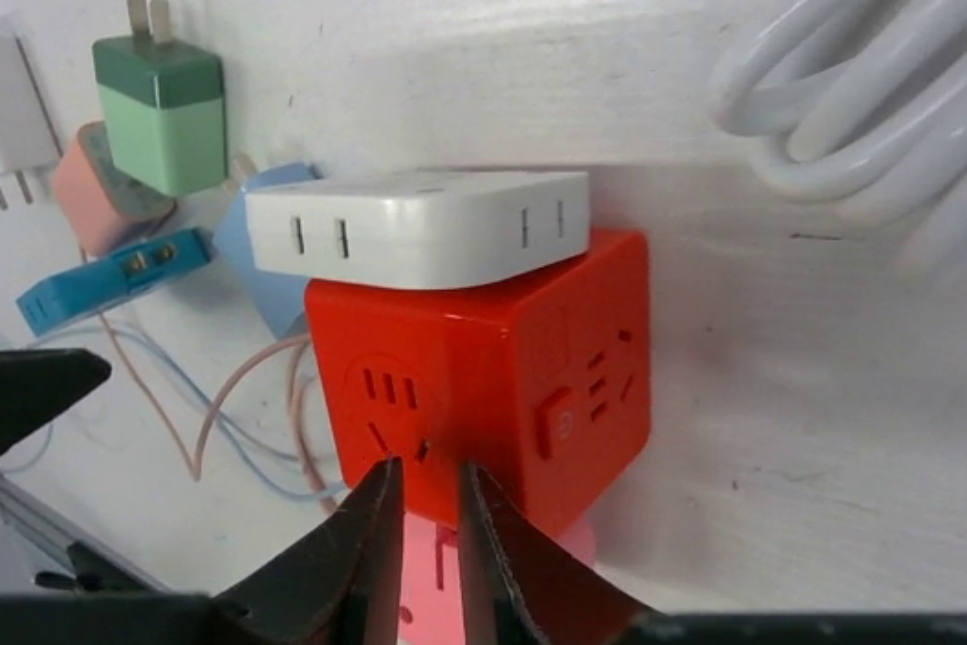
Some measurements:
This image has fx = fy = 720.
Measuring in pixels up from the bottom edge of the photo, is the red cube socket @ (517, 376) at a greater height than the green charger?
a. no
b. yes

a

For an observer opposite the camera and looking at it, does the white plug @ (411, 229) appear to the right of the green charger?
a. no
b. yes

a

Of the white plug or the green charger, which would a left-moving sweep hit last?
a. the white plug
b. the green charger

b

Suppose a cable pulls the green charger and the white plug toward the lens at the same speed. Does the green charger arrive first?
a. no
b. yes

a

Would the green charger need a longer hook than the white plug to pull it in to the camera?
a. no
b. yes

b

